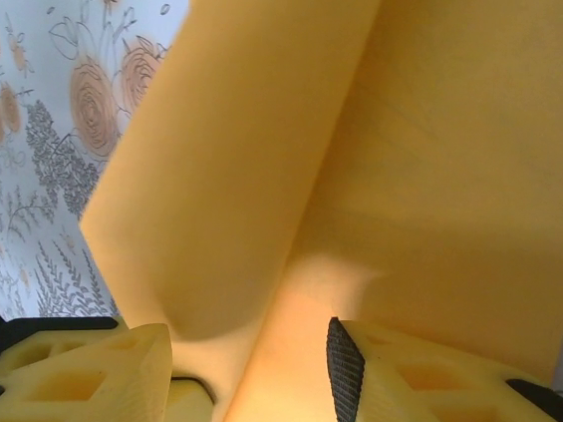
<question>To aim straight at the flower-and-fern table cover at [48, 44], how far up or down in the tool frame should the gripper travel? A rough figure will do.</question>
<answer>up: 58 mm</answer>
<question>Must the end effector translate rightward to align with the flower-and-fern table cover?</question>
<answer>no</answer>
<question>Tell me how much farther the gripper must advance to line up with the flower-and-fern table cover. A rough figure will do.</question>
<answer>roughly 120 mm</answer>
